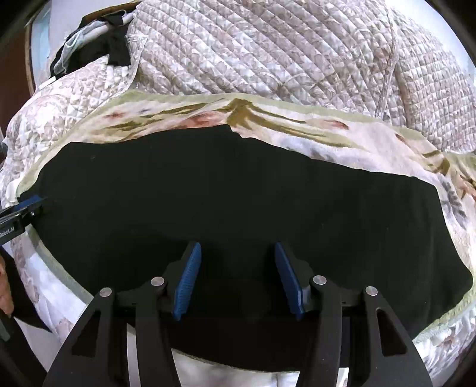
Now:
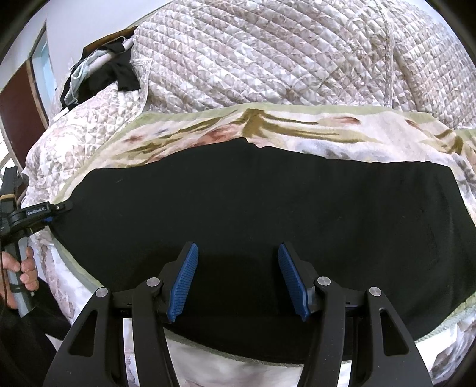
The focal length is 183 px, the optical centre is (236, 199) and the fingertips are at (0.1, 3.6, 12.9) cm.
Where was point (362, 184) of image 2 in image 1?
[349, 190]
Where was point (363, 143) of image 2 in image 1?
[350, 149]
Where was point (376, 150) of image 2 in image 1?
[362, 157]
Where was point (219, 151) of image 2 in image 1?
[202, 137]
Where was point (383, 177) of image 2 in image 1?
[369, 186]
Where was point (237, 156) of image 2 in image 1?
[219, 143]
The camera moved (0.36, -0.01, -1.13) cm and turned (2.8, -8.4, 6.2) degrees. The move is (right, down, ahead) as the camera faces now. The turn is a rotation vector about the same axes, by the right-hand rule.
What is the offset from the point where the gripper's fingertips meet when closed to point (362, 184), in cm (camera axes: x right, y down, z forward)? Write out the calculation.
In image 1: (349, 190)
Lens distortion: too large to triangulate
Depth by eye ≈ 14.5 cm
Right of the camera ≈ 12.1 cm
Down from the camera ≈ -1.4 cm
Offset = (right, down, depth) - fingertips = (12.1, -1.4, 14.5) - (0.1, 3.6, 12.9) = (12.0, -5.0, 1.6) cm
Would the fingertips close on that exact spot? no
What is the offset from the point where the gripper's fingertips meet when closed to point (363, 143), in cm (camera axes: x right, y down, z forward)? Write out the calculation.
In image 1: (350, 149)
Lens distortion: too large to triangulate
Depth by eye ≈ 21.8 cm
Right of the camera ≈ 19.1 cm
Down from the camera ≈ -8.4 cm
Offset = (right, down, depth) - fingertips = (19.1, -8.4, 21.8) - (0.1, 3.6, 12.9) = (19.0, -12.0, 8.9) cm
Would the fingertips close on that exact spot? no
